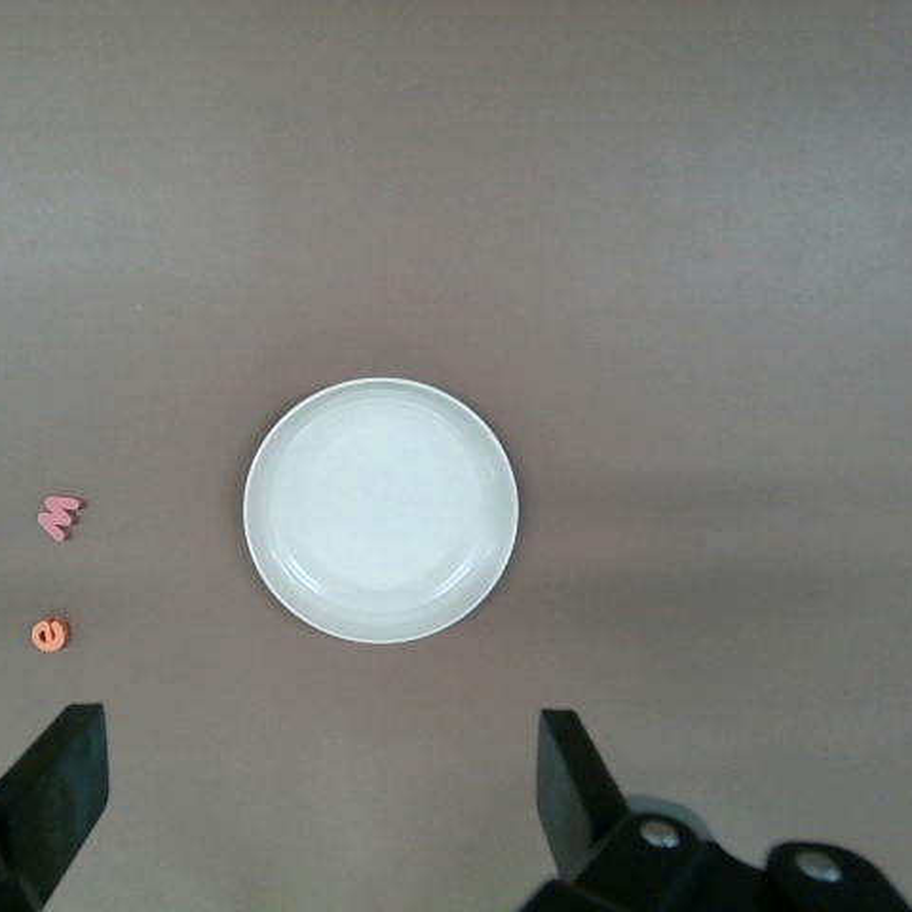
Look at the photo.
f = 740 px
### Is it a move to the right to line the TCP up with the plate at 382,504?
yes

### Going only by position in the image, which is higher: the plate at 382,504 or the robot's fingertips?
the plate at 382,504

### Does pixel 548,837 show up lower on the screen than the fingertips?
yes

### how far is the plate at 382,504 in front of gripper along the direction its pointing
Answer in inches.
15.3

